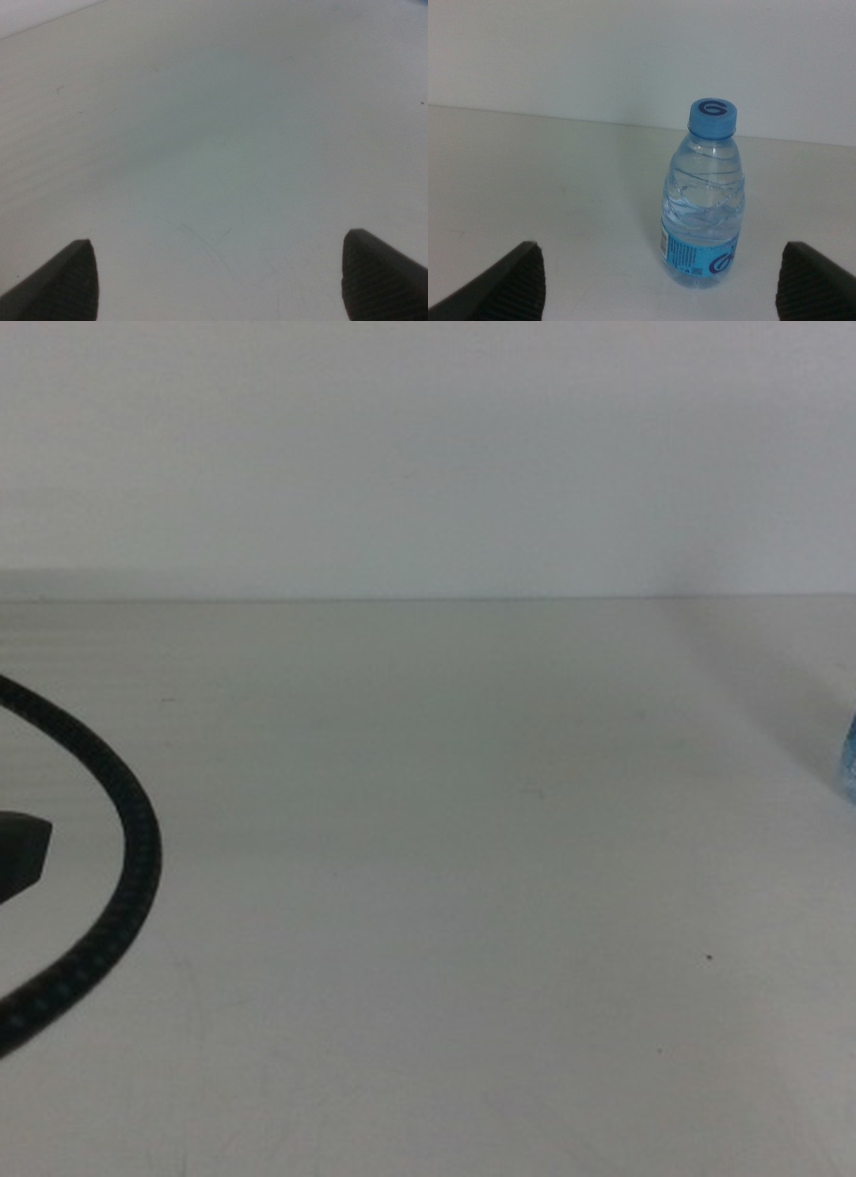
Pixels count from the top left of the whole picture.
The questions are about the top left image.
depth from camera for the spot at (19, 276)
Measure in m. 0.374 m.
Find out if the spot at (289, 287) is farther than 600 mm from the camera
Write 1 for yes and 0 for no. 0
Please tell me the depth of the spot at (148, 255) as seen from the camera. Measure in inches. 14.9 in.
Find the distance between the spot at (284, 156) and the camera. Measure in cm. 42.5 cm.
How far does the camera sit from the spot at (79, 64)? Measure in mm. 511 mm.
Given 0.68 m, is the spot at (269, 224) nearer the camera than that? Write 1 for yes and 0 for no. 1
